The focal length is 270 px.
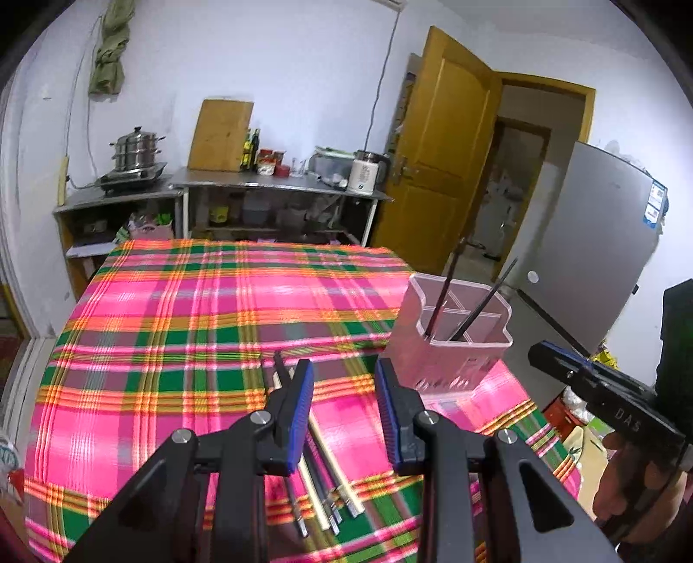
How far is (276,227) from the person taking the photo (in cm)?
155.2

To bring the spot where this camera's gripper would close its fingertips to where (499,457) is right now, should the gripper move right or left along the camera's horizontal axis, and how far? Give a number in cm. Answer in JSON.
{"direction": "right", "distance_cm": 4.5}

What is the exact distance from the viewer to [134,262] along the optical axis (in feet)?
1.418

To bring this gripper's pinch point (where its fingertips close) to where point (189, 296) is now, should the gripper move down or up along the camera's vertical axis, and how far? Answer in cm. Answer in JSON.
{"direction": "up", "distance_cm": 3.6}

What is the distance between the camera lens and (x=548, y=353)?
146 mm

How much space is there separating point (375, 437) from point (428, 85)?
173.2cm

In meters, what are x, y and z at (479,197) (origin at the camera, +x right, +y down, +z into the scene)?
(1.770, -1.297, 2.952)

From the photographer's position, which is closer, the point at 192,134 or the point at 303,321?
the point at 303,321

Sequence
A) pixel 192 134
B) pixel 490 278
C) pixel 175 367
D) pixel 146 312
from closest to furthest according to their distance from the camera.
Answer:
1. pixel 175 367
2. pixel 146 312
3. pixel 192 134
4. pixel 490 278

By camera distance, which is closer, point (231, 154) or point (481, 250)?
point (231, 154)

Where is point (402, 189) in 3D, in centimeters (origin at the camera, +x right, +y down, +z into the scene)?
(37.0, -66.7, 153.1)

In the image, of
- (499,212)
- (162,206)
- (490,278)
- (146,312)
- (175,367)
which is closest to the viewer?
(175,367)

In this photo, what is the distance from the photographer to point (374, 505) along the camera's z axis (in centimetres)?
20.2

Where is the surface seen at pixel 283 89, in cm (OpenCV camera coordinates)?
(-34.9, -123.3, 120.1)

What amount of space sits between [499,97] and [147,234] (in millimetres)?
2453

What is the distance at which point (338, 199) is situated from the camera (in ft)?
5.250

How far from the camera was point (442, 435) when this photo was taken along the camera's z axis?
68mm

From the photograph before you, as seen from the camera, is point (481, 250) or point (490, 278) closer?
point (490, 278)

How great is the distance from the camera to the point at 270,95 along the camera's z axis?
119.3 cm

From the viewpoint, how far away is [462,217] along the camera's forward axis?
1926 mm

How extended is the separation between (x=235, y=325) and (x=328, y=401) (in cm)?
17.3

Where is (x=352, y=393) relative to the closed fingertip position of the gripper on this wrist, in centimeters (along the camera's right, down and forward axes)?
(1.3, 8.6, 19.0)

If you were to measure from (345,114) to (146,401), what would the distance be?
1.795m

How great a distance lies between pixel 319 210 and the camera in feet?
5.155

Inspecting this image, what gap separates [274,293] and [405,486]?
35.6 cm

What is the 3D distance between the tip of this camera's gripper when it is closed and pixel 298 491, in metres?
0.172

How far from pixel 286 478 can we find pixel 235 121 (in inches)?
63.04
